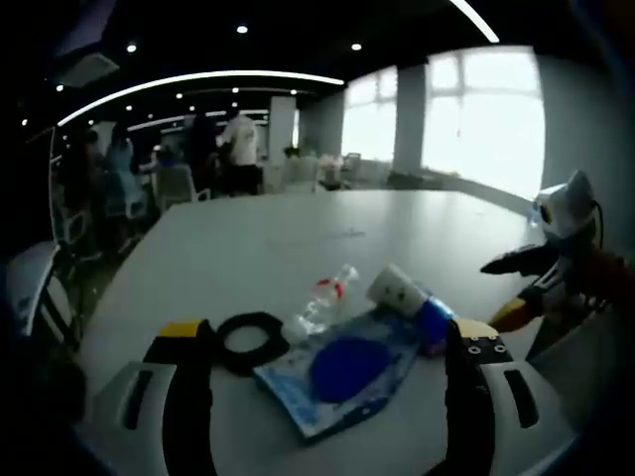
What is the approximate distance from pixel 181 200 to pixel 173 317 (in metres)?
2.13

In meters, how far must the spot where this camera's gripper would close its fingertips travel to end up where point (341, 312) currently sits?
0.22

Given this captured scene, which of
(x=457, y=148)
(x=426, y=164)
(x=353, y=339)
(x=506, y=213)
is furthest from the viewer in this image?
(x=426, y=164)

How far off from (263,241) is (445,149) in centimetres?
263.0

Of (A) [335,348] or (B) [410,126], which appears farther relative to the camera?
(B) [410,126]

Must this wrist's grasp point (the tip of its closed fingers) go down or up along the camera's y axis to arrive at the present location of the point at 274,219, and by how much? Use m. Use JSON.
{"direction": "up", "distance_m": 0.098}

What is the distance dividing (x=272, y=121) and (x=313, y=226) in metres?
5.29

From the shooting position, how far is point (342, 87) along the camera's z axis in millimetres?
4004

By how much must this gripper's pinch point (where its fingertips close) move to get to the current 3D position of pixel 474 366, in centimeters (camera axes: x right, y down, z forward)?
(6.1, 0.2, -7.0)

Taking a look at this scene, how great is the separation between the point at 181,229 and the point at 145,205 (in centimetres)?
221.5

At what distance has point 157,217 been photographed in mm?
2068

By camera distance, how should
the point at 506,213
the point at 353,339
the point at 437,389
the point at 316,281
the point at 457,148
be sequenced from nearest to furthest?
the point at 437,389, the point at 353,339, the point at 316,281, the point at 506,213, the point at 457,148

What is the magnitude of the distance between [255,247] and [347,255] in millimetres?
236

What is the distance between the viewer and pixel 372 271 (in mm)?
449

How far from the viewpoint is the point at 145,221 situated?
1828mm

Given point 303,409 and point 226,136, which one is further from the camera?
point 226,136

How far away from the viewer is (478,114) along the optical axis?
165.9cm

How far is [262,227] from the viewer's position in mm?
655

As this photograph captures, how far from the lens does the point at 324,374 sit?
20.7cm

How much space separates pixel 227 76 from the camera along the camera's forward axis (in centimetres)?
342.8

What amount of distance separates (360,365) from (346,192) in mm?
1100

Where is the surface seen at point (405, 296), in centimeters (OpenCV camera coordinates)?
(11.4, 9.0, 27.9)

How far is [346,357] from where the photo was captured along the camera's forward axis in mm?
233

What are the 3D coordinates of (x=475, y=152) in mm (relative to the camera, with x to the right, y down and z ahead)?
(1729, -933, 1849)

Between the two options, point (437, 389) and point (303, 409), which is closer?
point (303, 409)

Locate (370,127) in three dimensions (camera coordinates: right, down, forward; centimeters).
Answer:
(82.9, -195.9, 350.6)

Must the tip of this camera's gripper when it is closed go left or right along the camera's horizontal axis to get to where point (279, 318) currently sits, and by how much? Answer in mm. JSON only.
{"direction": "left", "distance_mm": 70}
